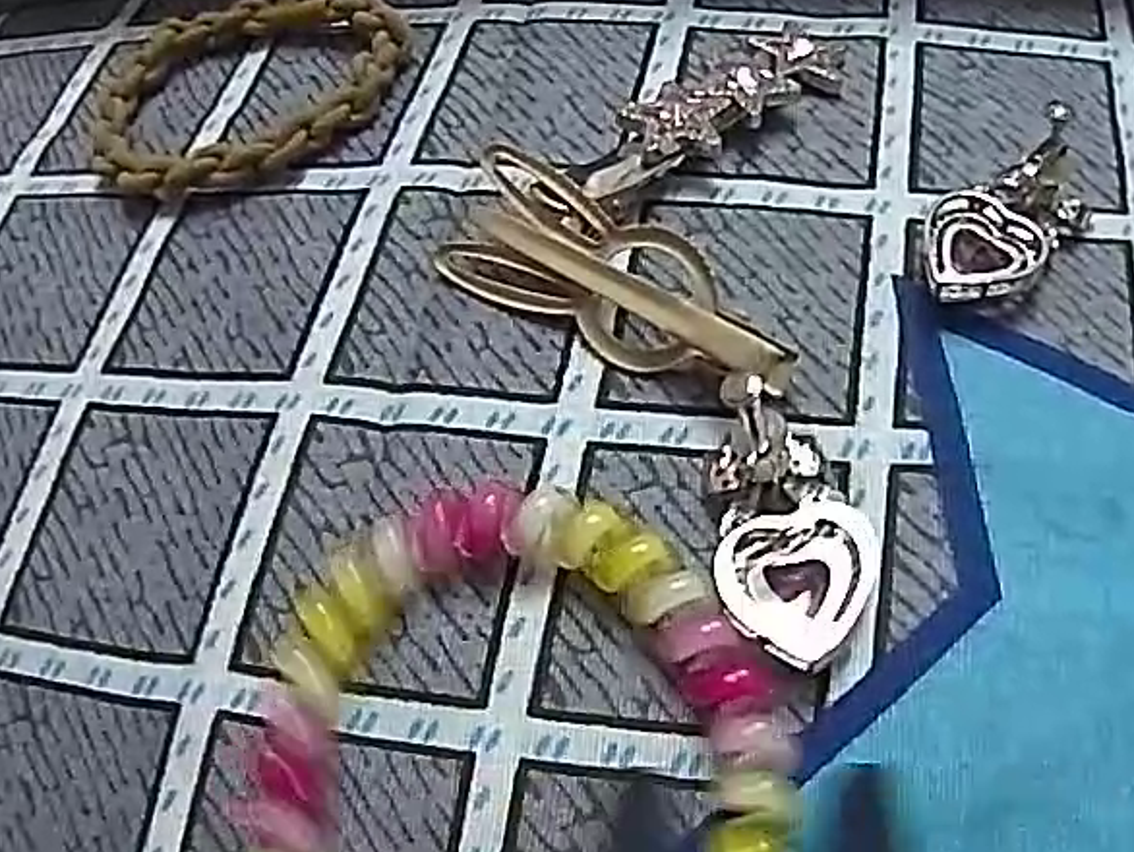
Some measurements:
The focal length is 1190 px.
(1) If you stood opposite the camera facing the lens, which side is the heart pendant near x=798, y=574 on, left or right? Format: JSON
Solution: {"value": "left"}
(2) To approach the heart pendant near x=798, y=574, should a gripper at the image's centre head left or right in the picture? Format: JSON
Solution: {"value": "right"}
